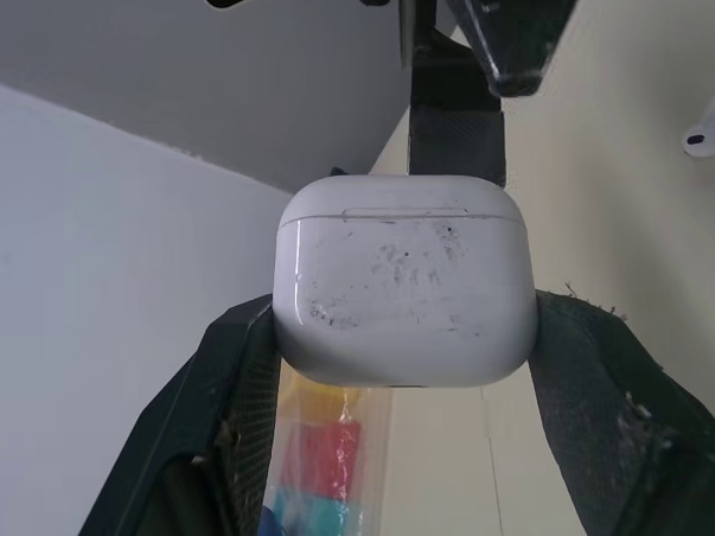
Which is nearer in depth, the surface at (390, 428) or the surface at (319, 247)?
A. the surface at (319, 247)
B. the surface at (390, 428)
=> A
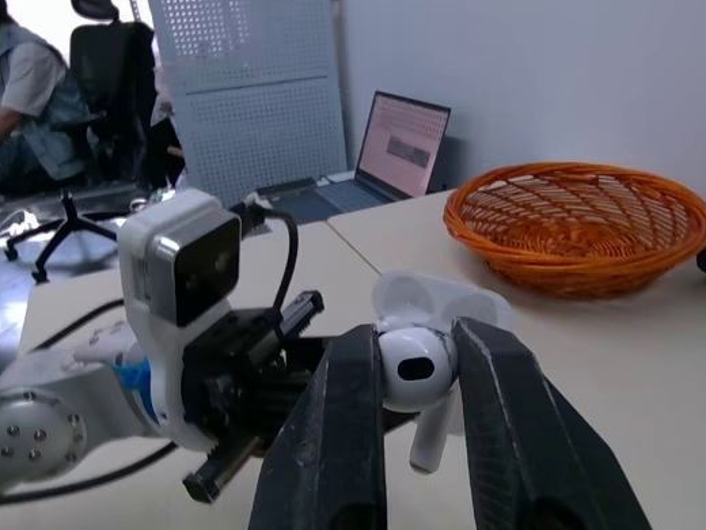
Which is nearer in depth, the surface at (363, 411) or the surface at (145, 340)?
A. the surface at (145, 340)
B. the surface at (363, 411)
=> B
